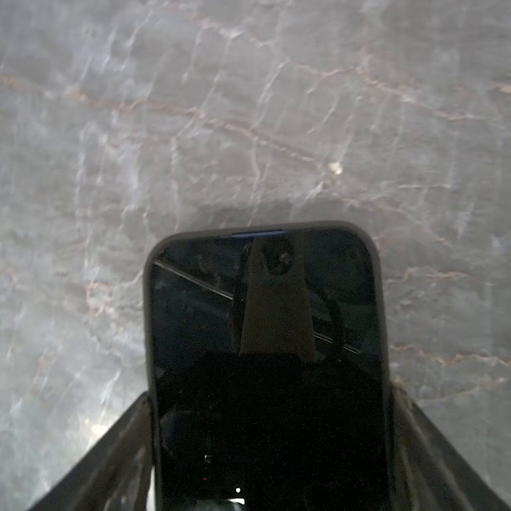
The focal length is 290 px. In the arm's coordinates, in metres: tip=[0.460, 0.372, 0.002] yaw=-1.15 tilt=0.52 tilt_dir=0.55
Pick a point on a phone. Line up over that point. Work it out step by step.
Phone: at (222, 432)
Where the gripper would land: (268, 409)
Gap right in the image ≈ -0.012 m
Gap up in the image ≈ 0.001 m
Image right, in the arm's axes = (cos(yaw), sin(yaw)) = (cos(-1.15), sin(-1.15)) = (0.408, -0.913)
Image up, in the arm's axes = (-sin(yaw), cos(yaw)) = (0.913, 0.408)
Move = gap right * image right + gap up * image up = -0.012 * (0.408, -0.913) + 0.001 * (0.913, 0.408) = (-0.004, 0.011) m
Goal = tip + move = (0.460, 0.372) + (-0.004, 0.011) = (0.456, 0.383) m
Distance to move = sqrt((-0.004)^2 + 0.011^2) = 0.012 m
Lined up before the move (within 0.02 m)? 0.012 < 0.02, so yes
